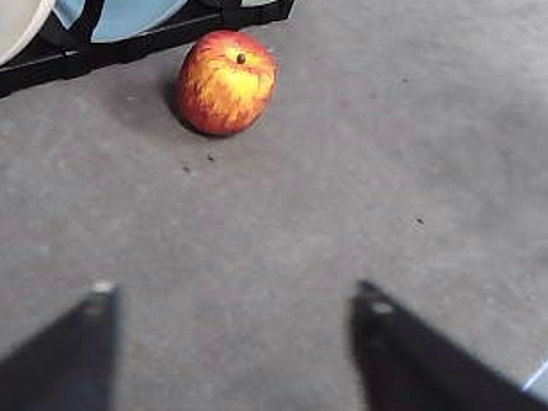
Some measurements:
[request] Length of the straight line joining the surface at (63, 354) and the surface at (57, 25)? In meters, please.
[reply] 0.535
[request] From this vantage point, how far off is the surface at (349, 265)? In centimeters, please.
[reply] 56.0
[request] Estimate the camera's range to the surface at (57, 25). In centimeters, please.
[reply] 59.7
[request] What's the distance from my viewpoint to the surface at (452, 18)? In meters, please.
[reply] 0.876
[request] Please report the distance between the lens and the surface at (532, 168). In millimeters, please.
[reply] 722
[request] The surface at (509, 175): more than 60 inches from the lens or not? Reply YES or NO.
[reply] NO
